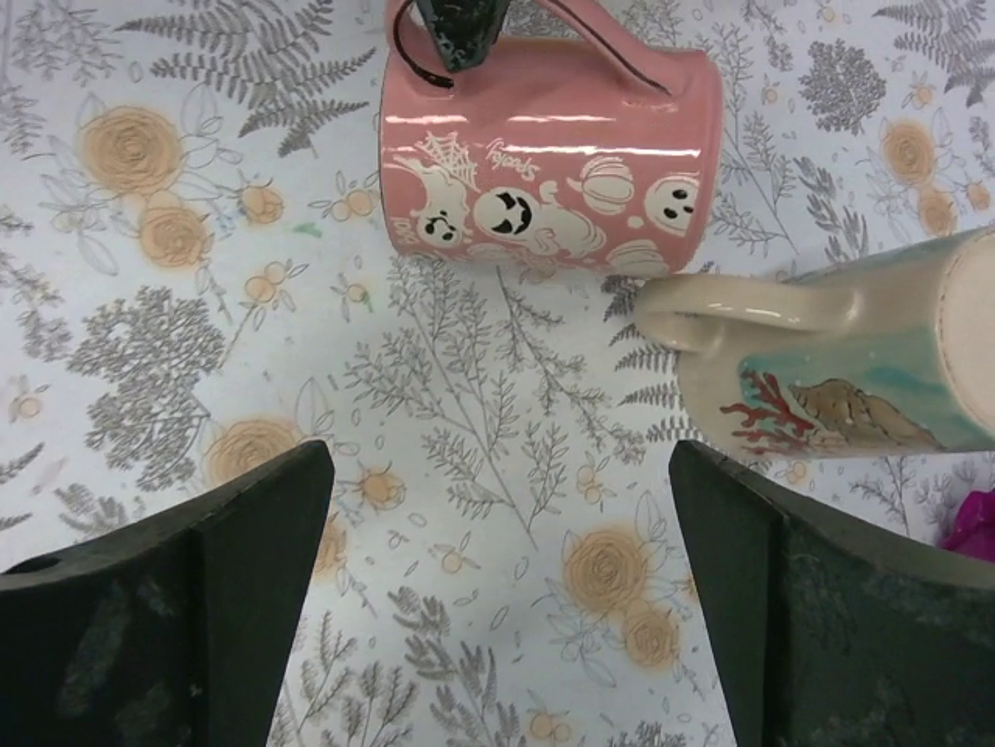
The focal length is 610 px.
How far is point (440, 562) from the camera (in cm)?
28.1
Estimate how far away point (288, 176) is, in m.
0.278
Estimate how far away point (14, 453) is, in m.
0.242
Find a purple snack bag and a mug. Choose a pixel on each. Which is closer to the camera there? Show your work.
Purple snack bag: pixel (972, 537), depth ≈ 32.9 cm
Mug: pixel (565, 151), depth ≈ 20.4 cm
Comparison: 20.4 < 32.9
Answer: mug
